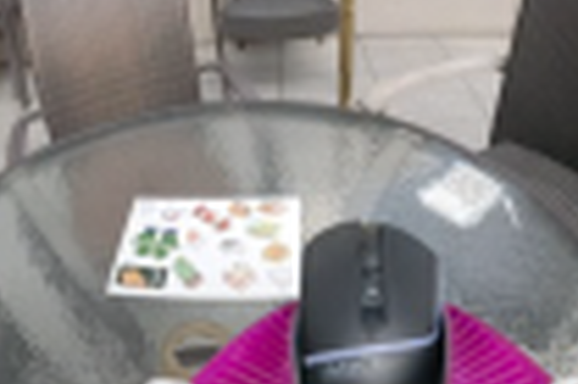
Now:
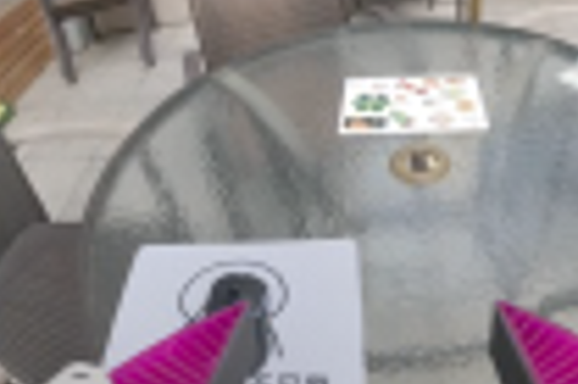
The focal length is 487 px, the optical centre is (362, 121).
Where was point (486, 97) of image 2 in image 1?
[306, 235]
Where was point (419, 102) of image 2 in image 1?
[216, 245]
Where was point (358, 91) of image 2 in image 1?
[144, 222]
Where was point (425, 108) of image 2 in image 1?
[221, 255]
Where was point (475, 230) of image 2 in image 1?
out of view
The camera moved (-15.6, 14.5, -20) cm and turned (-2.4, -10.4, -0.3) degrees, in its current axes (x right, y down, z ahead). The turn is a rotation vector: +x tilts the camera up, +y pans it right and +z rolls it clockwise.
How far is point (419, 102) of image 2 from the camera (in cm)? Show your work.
Same point in image 1: (216, 245)
Lens distortion: too large to triangulate
Depth ~ 74.8 cm
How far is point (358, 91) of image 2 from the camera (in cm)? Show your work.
Same point in image 1: (144, 222)
Lens distortion: too large to triangulate
Depth ~ 79.0 cm
